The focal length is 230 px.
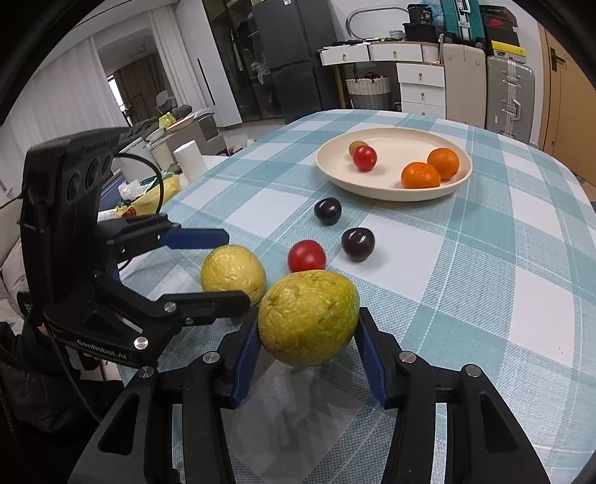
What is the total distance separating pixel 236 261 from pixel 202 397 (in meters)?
0.098

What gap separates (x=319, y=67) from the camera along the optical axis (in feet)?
5.941

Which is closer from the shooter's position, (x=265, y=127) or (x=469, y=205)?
(x=469, y=205)

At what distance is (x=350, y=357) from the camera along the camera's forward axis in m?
0.124

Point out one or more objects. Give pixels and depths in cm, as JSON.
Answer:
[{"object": "big yellow-green fruit", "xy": [309, 317], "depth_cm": 9.2}, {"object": "white cylinder", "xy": [191, 160], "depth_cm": 62.4}]

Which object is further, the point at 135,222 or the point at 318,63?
the point at 318,63

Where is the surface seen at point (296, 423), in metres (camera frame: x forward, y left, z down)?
(0.101, 0.002, 0.103)

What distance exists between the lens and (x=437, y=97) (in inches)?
55.97

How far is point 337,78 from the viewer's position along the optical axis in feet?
6.304

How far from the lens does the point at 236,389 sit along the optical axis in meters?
0.062

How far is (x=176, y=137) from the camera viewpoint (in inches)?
39.83

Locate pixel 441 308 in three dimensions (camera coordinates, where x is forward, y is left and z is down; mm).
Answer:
(130, -98, 44)

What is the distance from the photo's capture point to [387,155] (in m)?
0.297

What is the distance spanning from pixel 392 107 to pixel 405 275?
236.0 centimetres

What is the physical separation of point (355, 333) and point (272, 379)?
2.49 inches

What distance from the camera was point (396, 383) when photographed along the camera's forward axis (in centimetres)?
6.0

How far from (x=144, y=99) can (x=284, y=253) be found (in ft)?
17.294

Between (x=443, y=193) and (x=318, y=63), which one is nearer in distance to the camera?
(x=443, y=193)
